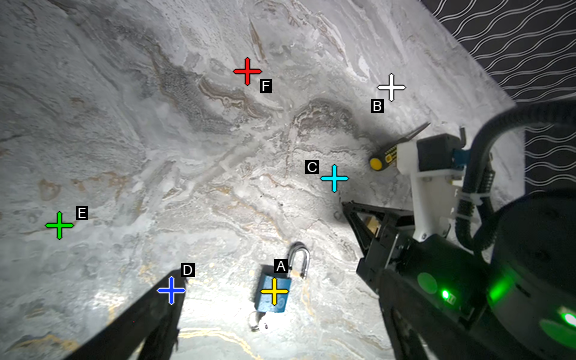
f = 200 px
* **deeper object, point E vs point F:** point F
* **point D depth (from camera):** 83 mm
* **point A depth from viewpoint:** 224 mm
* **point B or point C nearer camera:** point C
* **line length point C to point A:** 156 mm
